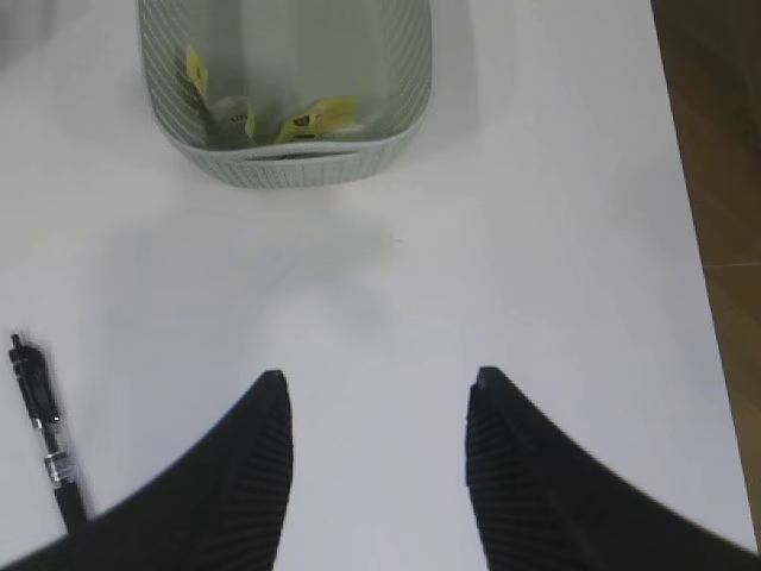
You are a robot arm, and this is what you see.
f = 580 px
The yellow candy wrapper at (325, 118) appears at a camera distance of 15.6 inches.
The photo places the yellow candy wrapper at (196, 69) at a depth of 14.8 inches.
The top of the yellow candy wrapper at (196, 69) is 1.1 inches above the work surface.
